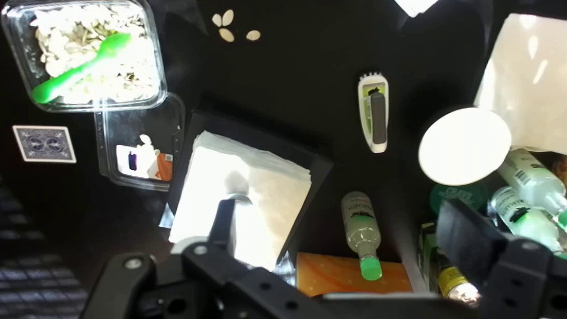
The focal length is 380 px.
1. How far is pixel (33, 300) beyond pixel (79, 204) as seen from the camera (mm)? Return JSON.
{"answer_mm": 144}
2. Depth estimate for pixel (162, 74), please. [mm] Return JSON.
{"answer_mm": 530}
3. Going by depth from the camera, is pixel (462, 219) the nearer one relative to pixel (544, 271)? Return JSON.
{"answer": false}
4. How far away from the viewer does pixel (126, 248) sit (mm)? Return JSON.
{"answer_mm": 708}
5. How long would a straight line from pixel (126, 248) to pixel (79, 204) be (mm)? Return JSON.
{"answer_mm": 122}
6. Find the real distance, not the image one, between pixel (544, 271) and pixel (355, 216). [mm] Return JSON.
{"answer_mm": 481}
